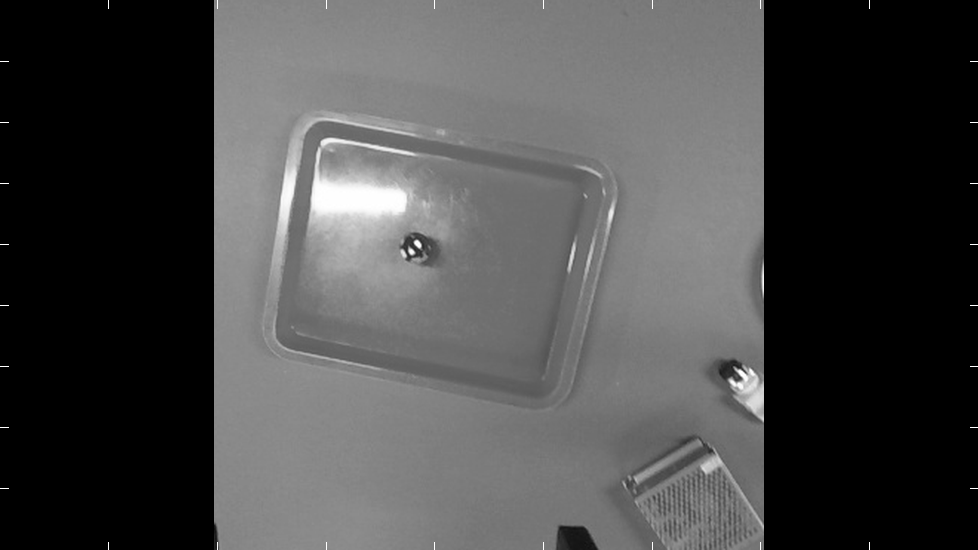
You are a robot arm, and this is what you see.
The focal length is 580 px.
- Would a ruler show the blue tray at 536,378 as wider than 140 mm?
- Yes
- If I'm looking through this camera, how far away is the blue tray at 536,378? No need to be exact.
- 627 mm
